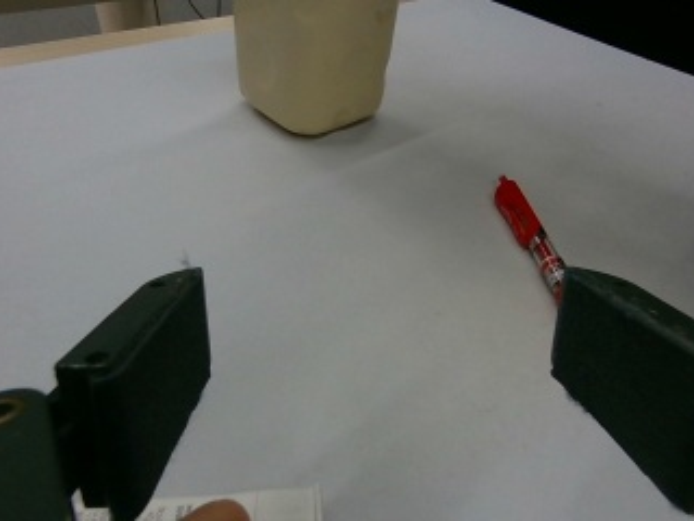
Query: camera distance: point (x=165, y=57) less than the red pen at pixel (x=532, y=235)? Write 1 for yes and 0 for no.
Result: 0
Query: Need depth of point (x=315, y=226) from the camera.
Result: Approx. 25.2 cm.
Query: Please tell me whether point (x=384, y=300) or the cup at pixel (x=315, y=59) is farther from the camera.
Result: The cup at pixel (x=315, y=59).
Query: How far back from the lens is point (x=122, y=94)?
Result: Approx. 33.9 cm.
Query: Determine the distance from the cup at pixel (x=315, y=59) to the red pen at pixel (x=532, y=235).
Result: Approx. 15.7 cm.
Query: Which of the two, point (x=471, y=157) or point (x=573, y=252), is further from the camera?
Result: Point (x=471, y=157).
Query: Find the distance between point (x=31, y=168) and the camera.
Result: Approx. 26.5 cm.
